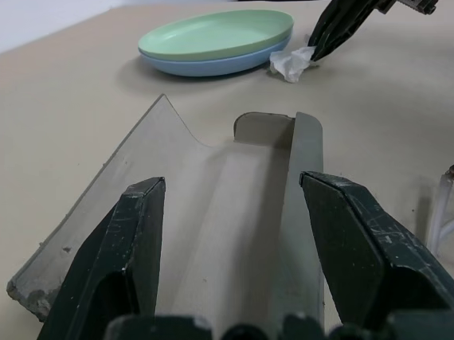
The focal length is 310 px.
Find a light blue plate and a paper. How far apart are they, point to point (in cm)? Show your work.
Light blue plate: pixel (234, 64), depth ≈ 33.2 cm
Paper: pixel (291, 64), depth ≈ 31.0 cm
Offset in the image plane ≈ 5.4 cm
Depth offset = 33.2 - 31.0 = 2.2 cm
Total distance = √(offset in the image plane² + depth offset²) = √(5.4² + 2.2²) = 5.8 cm
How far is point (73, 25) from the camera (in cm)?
71.2
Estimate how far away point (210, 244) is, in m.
0.165
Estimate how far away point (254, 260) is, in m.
0.153
